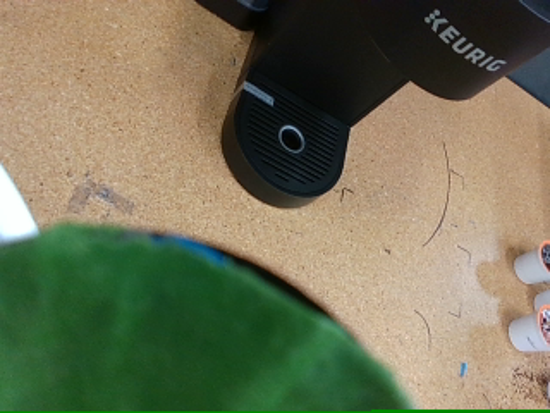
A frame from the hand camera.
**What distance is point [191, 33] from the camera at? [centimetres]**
48.9

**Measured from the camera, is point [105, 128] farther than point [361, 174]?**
Nope

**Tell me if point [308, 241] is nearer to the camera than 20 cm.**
Nope

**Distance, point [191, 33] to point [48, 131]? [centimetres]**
16.9

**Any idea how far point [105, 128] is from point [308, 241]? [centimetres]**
19.8

